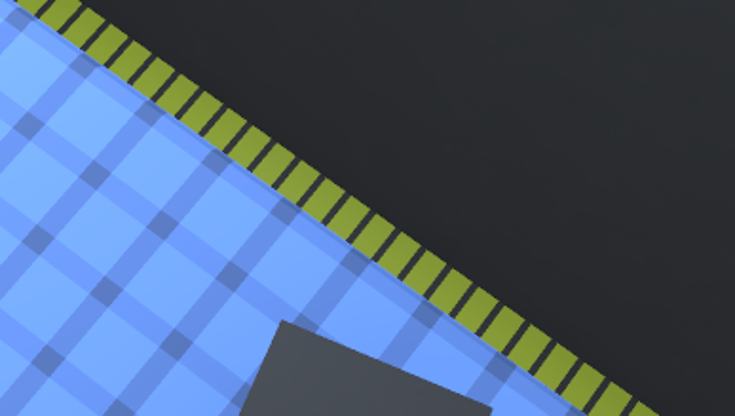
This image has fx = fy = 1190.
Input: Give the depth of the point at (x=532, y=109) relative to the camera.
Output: It's about 0.907 m away.
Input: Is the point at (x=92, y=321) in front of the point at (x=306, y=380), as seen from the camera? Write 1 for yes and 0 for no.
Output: 0
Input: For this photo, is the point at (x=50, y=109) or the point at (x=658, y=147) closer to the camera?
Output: The closer one is the point at (x=50, y=109).
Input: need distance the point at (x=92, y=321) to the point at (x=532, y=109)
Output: Approximately 0.674 m.
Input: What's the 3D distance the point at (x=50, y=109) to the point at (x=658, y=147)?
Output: Best guess: 0.623 m.
